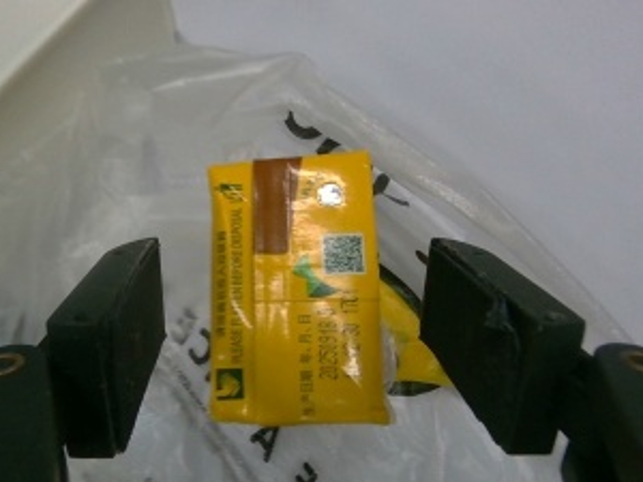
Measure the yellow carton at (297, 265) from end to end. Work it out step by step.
Physical size ≈ 6.1 cm
Opposite edges: (295, 160), (300, 424)
Size in pixels = √((300 - 295)² + (424 - 160)²) = 264 px
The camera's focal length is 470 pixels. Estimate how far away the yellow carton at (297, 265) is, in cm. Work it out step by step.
Depth = focal length · physical size / size in pixels = 470 · 6.1 / 264 = 10.9 cm
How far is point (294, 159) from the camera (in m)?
0.11
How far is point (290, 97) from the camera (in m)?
0.16
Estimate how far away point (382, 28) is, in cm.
24.2
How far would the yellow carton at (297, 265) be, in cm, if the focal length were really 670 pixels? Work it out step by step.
Depth = focal length · physical size / size in pixels = 670 · 6.1 / 264 = 15.5 cm
